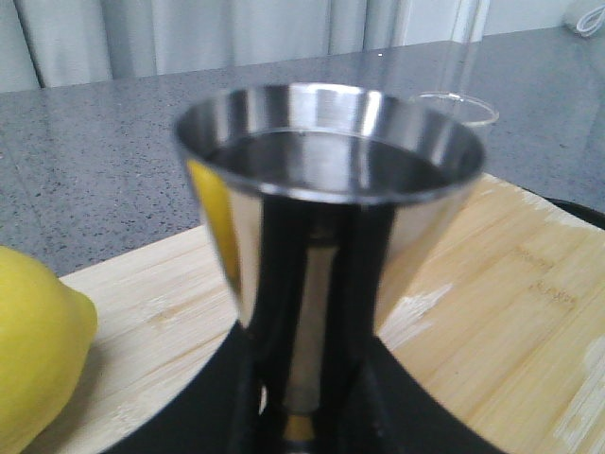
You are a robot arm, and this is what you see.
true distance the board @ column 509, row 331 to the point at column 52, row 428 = 18.2 cm.
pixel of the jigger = column 327, row 199
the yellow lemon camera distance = 12.1 cm.
